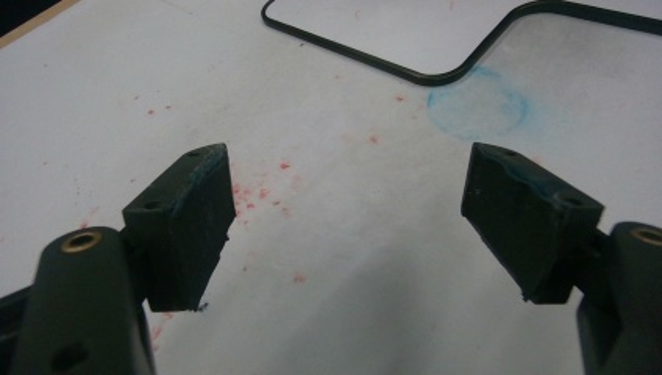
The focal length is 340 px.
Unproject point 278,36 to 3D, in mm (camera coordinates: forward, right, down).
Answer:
(231, -36, -103)

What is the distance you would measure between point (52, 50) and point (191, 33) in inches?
5.55

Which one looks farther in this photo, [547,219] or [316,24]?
[316,24]

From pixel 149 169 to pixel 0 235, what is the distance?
88mm

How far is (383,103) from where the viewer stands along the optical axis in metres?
0.178

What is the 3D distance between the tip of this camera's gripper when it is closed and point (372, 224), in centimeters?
4.2

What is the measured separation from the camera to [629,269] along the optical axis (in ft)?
0.201

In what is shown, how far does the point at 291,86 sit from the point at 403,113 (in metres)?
0.071

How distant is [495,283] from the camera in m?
0.121

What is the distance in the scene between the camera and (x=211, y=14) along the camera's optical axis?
0.881ft

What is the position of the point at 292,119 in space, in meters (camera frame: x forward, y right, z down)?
(0.186, -0.021, -0.037)

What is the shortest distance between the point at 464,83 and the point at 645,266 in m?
0.131

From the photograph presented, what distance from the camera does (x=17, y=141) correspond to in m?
0.231

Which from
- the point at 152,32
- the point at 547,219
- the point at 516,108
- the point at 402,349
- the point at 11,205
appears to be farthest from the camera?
the point at 152,32

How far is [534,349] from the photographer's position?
0.353ft

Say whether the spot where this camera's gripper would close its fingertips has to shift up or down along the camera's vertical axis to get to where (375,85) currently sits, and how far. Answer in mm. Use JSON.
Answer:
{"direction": "up", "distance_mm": 52}

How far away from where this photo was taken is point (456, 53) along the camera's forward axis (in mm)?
182

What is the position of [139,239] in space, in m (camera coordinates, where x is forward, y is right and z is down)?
(0.074, -0.042, 0.011)

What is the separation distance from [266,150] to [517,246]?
0.128 m

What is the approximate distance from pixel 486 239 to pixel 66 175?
22.9 centimetres

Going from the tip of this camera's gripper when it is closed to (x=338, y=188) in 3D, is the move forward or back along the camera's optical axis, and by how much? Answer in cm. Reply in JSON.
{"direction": "forward", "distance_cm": 4.8}

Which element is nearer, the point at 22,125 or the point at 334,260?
the point at 334,260

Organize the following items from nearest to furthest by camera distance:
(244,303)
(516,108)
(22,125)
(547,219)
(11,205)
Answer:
(547,219), (244,303), (516,108), (11,205), (22,125)

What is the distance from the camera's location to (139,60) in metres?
0.255

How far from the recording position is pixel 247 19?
0.253m

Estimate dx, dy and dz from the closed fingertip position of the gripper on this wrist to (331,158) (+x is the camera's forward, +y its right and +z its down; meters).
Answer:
(0.058, -0.004, -0.010)

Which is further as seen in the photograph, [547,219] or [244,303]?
[244,303]
